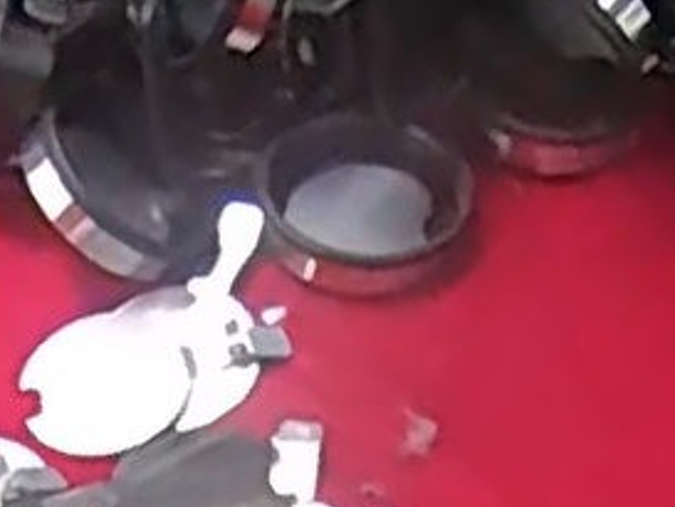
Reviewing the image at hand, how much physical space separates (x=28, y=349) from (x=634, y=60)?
0.750ft

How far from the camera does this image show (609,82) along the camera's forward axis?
0.606m

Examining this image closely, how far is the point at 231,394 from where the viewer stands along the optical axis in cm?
53.0

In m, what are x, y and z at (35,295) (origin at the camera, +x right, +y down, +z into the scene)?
(-0.102, 0.014, 0.555)

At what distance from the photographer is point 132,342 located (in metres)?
0.545

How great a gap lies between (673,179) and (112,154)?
19.3 centimetres

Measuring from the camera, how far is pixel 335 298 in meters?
0.563

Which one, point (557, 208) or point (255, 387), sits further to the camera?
point (557, 208)

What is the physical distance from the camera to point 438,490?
0.500 metres

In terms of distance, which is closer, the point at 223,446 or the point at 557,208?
the point at 223,446

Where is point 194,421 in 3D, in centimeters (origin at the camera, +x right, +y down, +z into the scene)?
(-4.6, 5.4, 52.3)

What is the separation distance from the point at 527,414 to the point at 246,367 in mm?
91

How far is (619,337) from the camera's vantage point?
21.39 inches

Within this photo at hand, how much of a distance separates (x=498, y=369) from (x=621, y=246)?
0.070 m

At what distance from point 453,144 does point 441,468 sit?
5.46 inches

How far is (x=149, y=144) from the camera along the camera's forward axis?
22.06 inches

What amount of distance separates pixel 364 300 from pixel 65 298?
0.332 ft

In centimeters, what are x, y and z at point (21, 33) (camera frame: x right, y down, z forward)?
(-10.2, -7.1, 52.9)

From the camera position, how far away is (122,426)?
1.704 ft

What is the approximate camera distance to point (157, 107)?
0.562 meters
